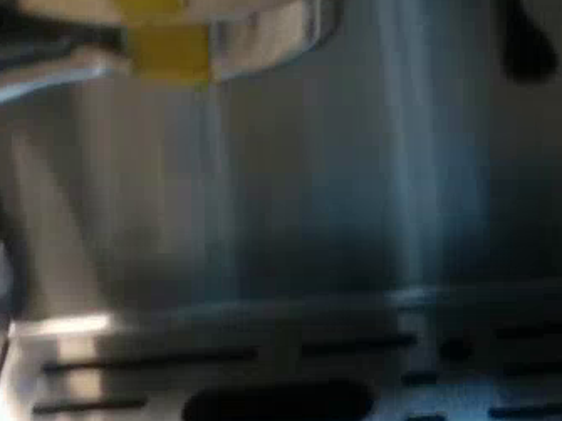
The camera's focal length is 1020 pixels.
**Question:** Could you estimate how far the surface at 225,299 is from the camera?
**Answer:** The camera is 33.1 cm from the surface at 225,299.

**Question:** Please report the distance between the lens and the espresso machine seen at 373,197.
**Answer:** It's about 30.7 cm away.

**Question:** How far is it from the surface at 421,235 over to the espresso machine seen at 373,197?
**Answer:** They're about 2.2 cm apart.

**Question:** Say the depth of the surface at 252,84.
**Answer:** I'd say 28.2 cm.

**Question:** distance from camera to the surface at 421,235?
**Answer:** 31.5 cm, roughly.

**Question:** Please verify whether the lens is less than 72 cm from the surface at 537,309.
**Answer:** Yes.

